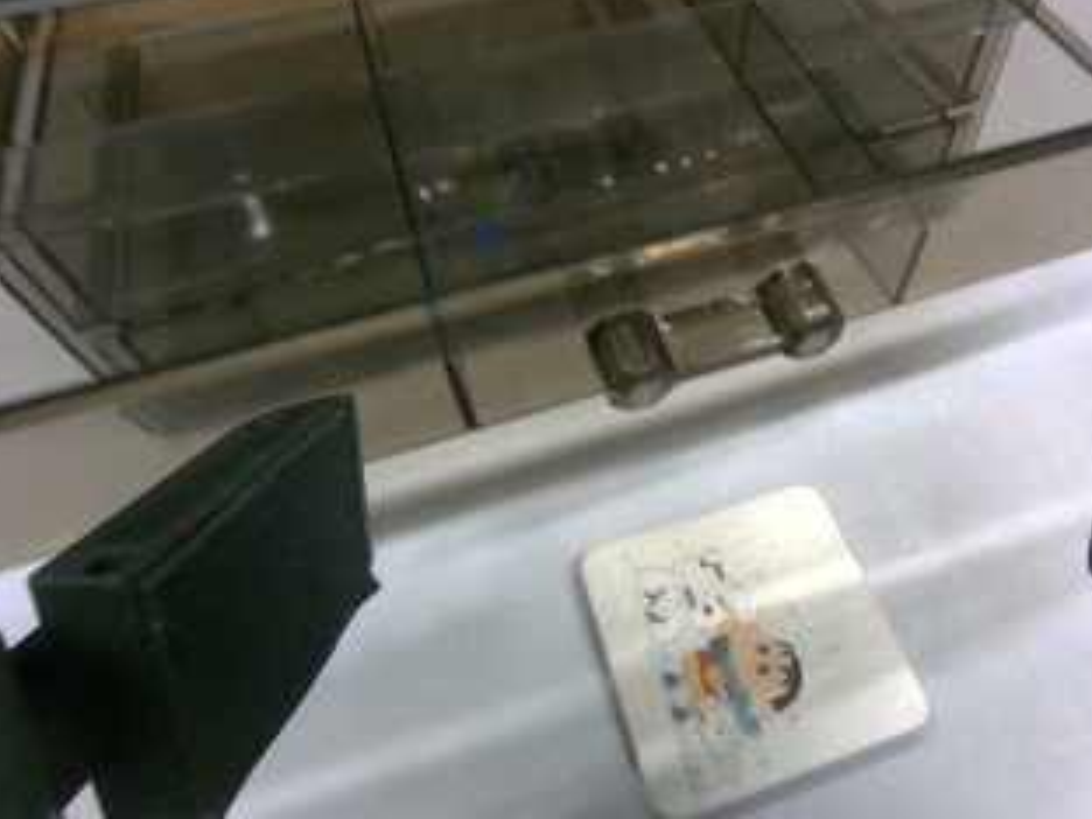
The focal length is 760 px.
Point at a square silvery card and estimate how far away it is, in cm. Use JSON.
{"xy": [764, 677], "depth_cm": 15.1}
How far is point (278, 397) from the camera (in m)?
0.086
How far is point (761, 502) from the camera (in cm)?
17.4
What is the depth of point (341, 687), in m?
0.156
